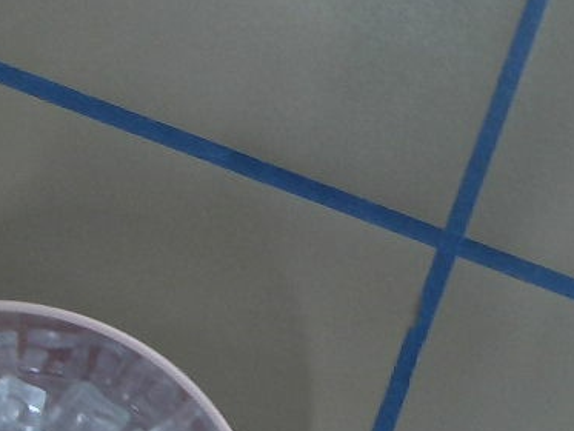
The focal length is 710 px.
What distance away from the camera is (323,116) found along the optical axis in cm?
35.1

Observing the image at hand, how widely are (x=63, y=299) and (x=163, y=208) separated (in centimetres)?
6.5

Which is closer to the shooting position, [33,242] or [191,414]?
[191,414]

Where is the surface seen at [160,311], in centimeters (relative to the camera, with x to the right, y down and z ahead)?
(-6.1, 4.6, 34.6)

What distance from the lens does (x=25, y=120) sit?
13.86 inches

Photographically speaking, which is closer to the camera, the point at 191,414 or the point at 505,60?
the point at 191,414

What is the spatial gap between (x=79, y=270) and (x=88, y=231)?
0.062ft

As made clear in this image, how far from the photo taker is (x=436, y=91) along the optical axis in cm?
35.2

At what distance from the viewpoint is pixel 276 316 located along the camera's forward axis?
346 mm

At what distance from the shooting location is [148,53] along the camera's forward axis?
35.4 cm

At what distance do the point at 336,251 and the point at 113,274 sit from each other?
109 mm

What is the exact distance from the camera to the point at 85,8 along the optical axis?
355mm

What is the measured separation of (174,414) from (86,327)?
61 mm

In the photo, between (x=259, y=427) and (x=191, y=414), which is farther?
(x=259, y=427)

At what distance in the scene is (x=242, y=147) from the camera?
0.35m

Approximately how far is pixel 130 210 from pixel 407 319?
0.14m

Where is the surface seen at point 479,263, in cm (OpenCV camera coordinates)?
(9.5, 2.4, 34.7)

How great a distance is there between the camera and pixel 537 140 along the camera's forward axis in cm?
35.0

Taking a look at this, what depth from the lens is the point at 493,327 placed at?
34.5 centimetres

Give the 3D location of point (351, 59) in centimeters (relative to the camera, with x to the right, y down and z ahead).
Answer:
(3.2, -7.8, 35.3)

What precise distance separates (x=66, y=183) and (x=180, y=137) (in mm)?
59
